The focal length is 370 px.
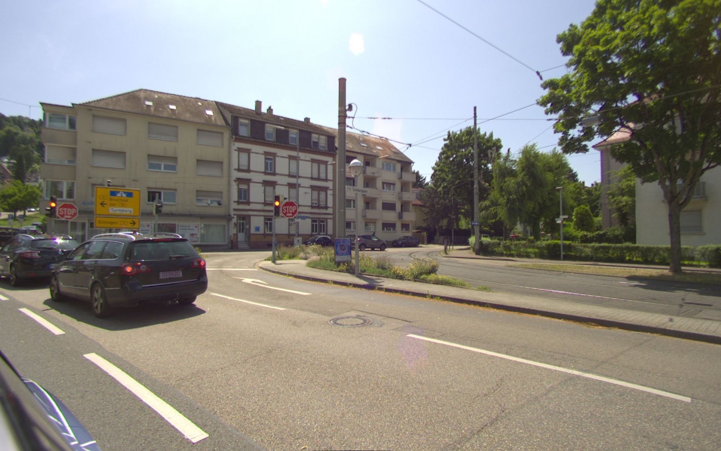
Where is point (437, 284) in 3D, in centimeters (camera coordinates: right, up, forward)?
(227, -160, 1027)

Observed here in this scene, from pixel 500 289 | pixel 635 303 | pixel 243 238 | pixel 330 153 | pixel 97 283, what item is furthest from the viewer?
pixel 330 153

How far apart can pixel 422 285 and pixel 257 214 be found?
3260 cm

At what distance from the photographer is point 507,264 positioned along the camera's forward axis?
22.2 meters

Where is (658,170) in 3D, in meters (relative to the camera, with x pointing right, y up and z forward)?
(12.13, 2.09, 14.97)

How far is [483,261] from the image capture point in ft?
82.7

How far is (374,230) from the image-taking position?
5067cm

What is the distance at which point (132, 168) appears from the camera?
34167 mm

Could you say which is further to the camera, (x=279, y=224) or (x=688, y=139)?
(x=279, y=224)

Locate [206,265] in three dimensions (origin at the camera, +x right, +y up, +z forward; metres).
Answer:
(-3.01, -0.81, 7.59)

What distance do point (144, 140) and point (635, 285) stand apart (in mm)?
37654

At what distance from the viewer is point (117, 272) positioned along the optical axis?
6340 millimetres

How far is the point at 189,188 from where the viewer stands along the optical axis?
120 feet

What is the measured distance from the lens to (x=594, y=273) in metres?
15.4

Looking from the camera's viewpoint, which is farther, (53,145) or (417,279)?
(53,145)

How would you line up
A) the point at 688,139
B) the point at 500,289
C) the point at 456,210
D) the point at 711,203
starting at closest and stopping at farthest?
the point at 500,289, the point at 688,139, the point at 711,203, the point at 456,210

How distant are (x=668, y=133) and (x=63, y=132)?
41.3 metres

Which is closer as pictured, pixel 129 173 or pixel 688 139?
pixel 688 139

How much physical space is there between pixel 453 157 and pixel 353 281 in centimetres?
3628

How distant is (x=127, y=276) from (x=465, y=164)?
127 ft

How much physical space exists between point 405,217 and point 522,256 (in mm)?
27219

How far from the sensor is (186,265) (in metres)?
6.99

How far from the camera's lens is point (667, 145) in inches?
545
